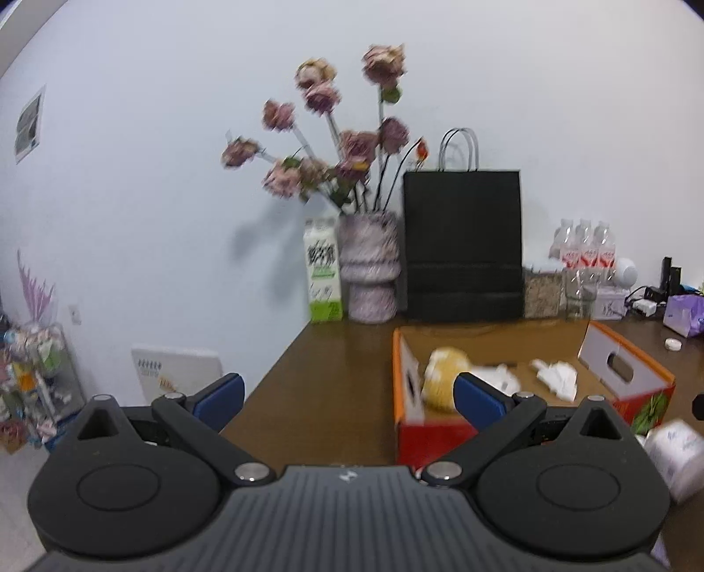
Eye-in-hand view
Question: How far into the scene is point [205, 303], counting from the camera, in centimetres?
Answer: 92.7 centimetres

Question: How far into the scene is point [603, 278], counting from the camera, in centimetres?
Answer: 64.3 centimetres

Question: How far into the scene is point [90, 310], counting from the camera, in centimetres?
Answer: 105.1 centimetres

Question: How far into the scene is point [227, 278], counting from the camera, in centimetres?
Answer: 89.3 centimetres

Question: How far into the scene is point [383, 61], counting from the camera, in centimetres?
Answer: 40.8 centimetres

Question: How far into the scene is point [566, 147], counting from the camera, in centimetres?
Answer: 63.6 centimetres

